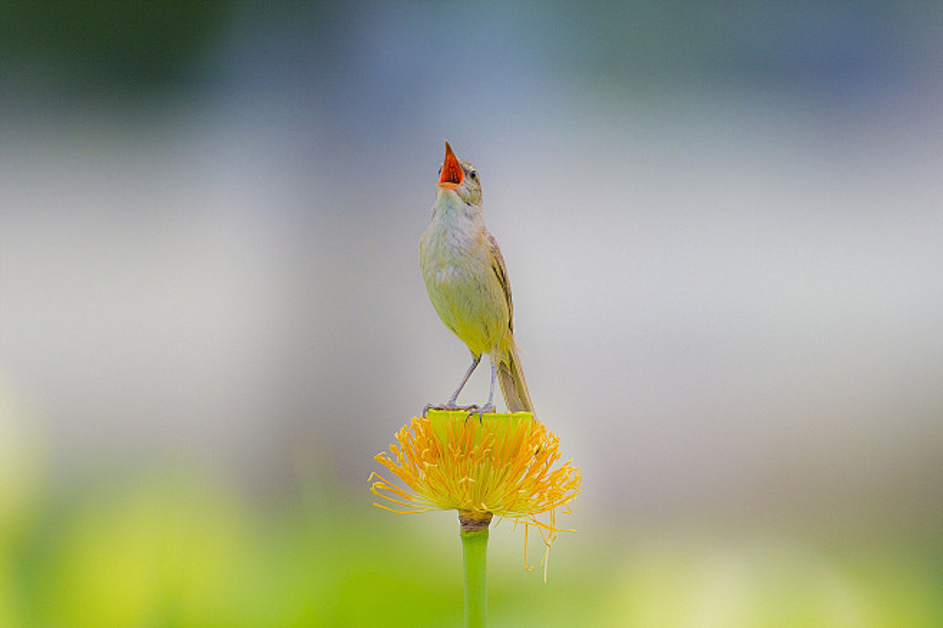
Prompt: From this photo, how wide is the singing bird at [470, 283]?
Response: about 4.6 cm

